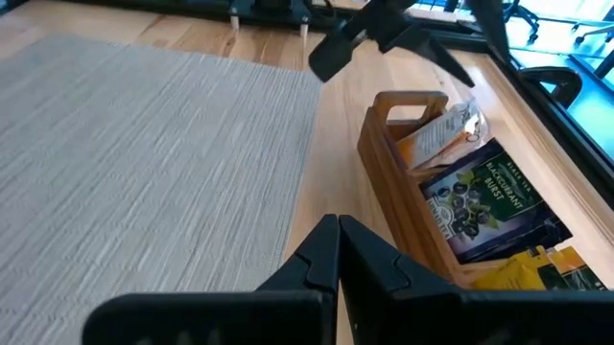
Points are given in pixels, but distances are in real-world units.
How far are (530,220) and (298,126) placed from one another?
21.9 centimetres

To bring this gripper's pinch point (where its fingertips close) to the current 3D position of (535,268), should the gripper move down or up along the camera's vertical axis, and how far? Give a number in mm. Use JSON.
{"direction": "down", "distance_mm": 31}

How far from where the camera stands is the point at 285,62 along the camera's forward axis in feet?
1.386

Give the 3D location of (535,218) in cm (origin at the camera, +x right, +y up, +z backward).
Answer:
(13.1, -2.7, -18.0)

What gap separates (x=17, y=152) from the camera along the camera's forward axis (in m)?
0.268

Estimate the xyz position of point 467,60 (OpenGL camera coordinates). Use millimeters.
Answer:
(248, 180, -494)

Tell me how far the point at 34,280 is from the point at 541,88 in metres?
0.561

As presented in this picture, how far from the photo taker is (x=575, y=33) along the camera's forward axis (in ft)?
10.073

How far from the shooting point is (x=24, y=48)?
38.9 cm

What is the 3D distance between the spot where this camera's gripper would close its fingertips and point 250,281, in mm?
124

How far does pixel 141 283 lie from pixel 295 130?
0.193 meters

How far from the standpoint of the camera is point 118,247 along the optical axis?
213mm

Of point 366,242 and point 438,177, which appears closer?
point 366,242

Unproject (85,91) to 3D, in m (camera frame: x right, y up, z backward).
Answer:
(-0.244, 0.089, -0.333)

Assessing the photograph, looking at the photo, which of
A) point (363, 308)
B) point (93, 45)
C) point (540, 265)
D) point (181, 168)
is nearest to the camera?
point (363, 308)

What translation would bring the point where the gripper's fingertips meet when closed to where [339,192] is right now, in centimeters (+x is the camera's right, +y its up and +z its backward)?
(1.3, 0.2, -16.4)

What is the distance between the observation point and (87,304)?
7.34 inches

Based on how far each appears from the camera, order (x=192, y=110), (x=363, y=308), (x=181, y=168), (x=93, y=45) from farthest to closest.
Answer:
(x=93, y=45) → (x=192, y=110) → (x=181, y=168) → (x=363, y=308)

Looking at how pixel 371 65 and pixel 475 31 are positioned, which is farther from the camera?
pixel 475 31

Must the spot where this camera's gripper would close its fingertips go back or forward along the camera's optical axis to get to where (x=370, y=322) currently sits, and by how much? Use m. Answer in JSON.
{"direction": "back", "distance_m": 0.042}

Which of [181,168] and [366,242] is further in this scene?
[181,168]

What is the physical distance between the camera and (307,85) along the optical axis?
0.388 m

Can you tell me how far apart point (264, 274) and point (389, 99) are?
0.181 metres

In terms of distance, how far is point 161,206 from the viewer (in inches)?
9.48

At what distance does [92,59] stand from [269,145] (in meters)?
0.266

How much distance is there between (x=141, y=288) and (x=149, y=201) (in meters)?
0.071

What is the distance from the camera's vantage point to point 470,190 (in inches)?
8.23
